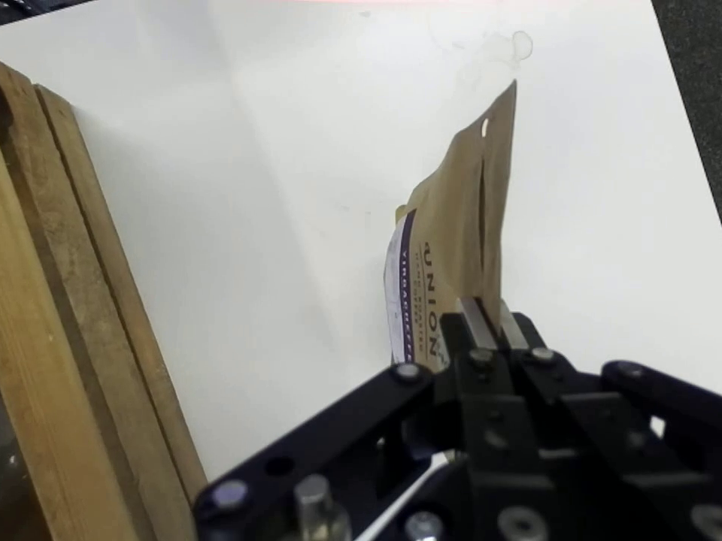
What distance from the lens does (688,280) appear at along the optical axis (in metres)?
0.37

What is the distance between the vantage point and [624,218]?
374mm

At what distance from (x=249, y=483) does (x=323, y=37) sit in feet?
1.19

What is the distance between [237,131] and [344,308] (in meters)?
0.15

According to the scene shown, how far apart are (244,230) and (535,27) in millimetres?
265

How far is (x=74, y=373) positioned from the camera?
0.889ft

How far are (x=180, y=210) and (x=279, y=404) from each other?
6.24 inches

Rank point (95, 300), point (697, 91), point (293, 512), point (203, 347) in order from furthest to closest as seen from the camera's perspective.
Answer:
point (697, 91)
point (203, 347)
point (95, 300)
point (293, 512)

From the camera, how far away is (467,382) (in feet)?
0.38

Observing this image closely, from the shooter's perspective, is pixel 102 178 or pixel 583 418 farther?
pixel 102 178

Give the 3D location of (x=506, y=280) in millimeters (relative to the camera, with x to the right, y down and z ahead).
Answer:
(107, 7, 374)

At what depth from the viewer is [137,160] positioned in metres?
0.38

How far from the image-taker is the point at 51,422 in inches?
9.56

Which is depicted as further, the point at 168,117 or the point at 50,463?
the point at 168,117

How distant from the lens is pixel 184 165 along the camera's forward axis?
15.03 inches

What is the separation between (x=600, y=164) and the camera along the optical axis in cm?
37.6

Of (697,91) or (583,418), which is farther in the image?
(697,91)

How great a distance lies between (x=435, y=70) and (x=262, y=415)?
283mm

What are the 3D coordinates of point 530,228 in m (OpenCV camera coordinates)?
(0.125, -0.031, 0.374)

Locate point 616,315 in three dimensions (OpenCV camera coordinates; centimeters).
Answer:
(18.7, 3.3, 37.0)

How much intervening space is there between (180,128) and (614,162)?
1.056ft

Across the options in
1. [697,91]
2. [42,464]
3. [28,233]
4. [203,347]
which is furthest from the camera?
[697,91]

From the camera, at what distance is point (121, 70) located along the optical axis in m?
0.39
